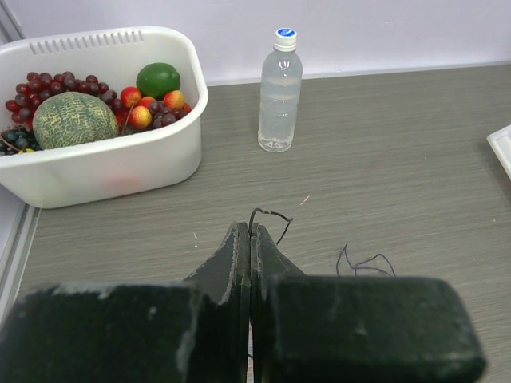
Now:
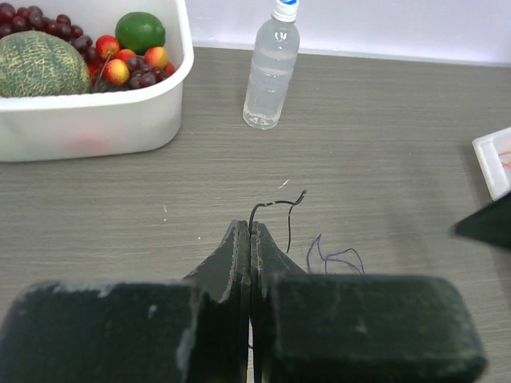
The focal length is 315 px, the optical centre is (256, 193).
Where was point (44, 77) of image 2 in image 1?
[80, 129]
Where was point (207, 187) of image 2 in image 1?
[233, 212]
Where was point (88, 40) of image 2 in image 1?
[113, 93]
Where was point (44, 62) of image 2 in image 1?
[79, 116]
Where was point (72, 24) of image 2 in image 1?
[99, 82]
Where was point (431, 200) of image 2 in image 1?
[454, 200]
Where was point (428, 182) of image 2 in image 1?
[448, 182]
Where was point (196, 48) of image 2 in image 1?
[209, 87]
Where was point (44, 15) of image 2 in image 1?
[75, 78]
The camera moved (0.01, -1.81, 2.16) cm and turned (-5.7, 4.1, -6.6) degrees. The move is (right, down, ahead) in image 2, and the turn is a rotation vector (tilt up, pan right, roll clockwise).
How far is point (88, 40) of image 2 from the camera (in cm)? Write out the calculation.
In image 1: (113, 93)
Lens distortion: small
Without the rotation = (113, 93) rotated by (5.7, -4.1, 6.6) degrees = (94, 34)
Shift in x = 94 - 88 = 6 px, too small to triangulate
Depth ≈ 51.2 cm
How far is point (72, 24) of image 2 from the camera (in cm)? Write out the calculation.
In image 1: (99, 82)
Lens distortion: small
Without the rotation = (99, 82) rotated by (5.7, -4.1, 6.6) degrees = (79, 20)
Shift in x = 79 - 72 = 7 px, too small to triangulate
Depth ≈ 51.2 cm
